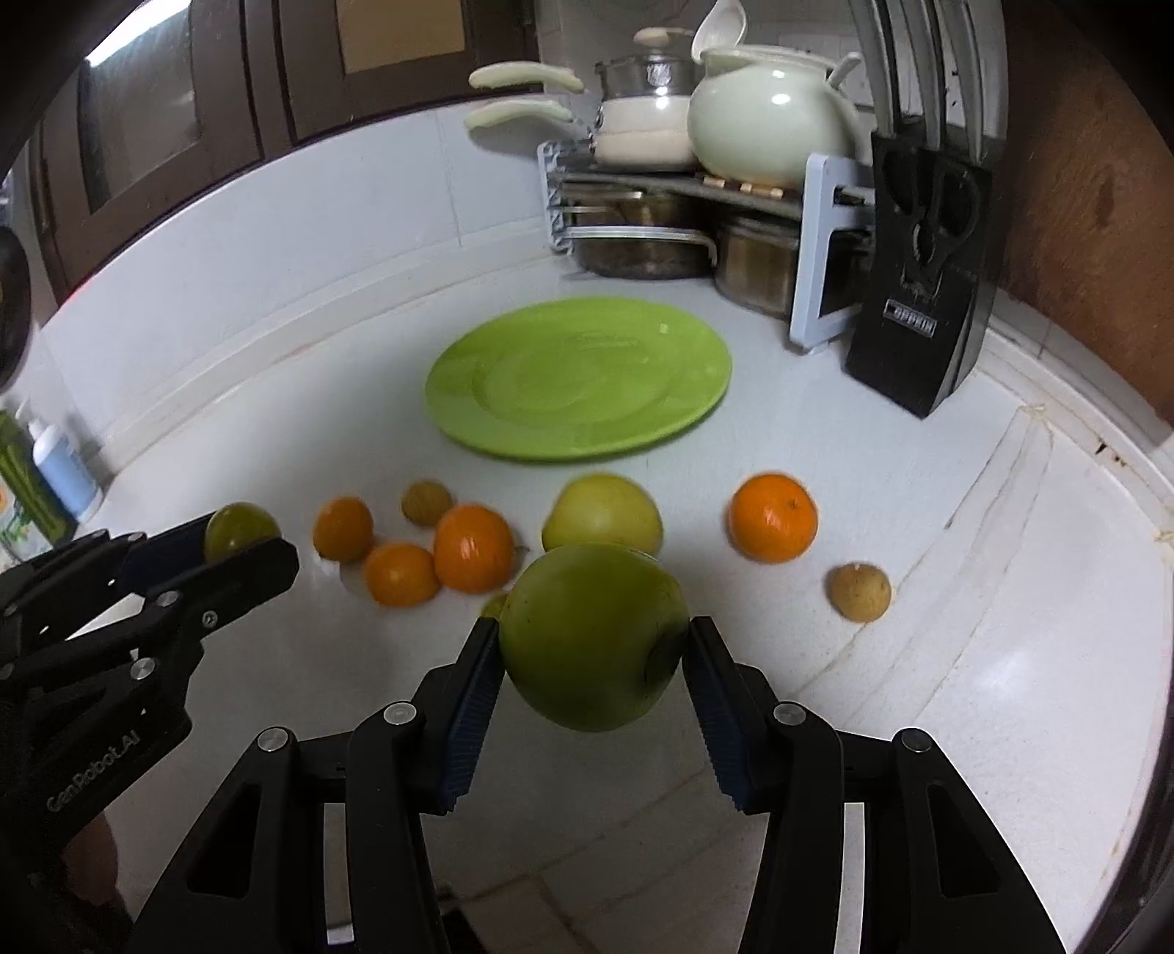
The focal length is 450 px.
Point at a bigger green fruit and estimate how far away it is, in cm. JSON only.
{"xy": [593, 621], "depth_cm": 9.2}
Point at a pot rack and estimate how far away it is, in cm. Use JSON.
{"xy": [837, 200], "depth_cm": 24.5}
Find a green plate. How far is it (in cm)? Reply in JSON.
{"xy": [569, 379], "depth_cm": 31.7}
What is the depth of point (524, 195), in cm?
50.1
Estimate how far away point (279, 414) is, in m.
0.349
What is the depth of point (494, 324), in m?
0.365
